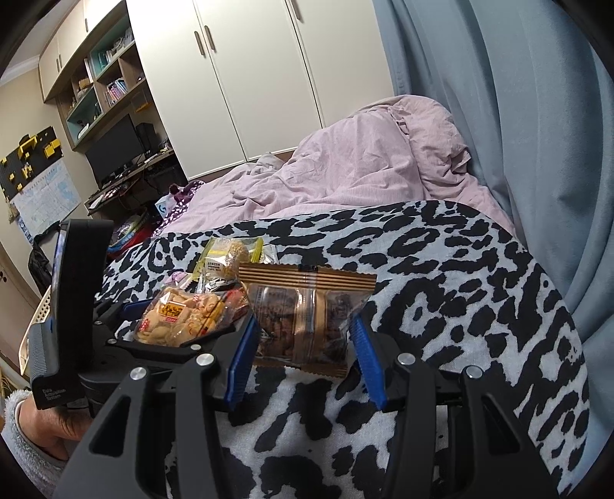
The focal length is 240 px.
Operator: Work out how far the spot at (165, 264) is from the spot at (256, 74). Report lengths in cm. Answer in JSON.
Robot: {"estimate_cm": 107.5}
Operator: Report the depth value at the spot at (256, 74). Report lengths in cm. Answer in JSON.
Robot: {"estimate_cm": 89.1}
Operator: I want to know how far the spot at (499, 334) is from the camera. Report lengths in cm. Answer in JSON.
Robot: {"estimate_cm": 12.2}
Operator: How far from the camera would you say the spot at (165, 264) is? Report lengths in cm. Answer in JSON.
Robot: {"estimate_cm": 29.6}
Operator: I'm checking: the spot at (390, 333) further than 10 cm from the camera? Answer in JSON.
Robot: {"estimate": true}
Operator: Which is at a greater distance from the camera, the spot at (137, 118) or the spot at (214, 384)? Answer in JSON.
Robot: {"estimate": "spot at (137, 118)"}
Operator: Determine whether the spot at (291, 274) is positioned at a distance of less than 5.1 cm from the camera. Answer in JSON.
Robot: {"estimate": false}
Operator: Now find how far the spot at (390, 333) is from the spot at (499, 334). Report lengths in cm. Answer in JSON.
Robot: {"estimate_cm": 8.7}
